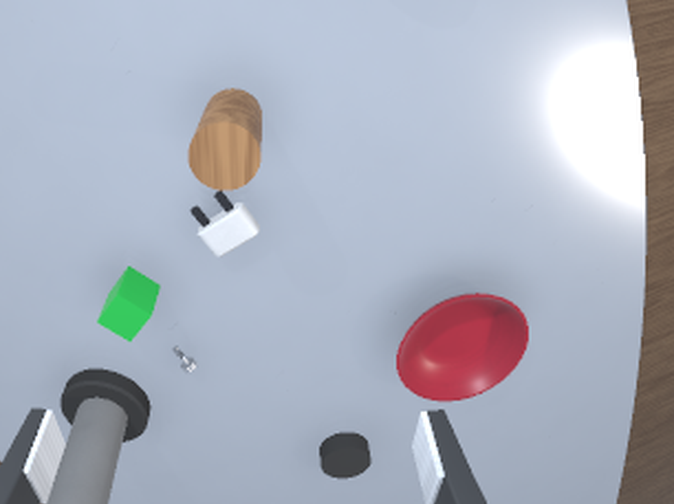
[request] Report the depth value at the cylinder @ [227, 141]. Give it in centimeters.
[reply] 29.1 centimeters
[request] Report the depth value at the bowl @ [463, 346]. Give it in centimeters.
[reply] 49.4 centimeters
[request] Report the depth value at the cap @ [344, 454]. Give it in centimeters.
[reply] 52.8 centimeters
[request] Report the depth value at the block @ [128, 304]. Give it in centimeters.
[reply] 38.7 centimeters
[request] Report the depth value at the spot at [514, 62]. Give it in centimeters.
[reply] 36.8 centimeters
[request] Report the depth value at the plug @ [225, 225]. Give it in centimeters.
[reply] 39.0 centimeters
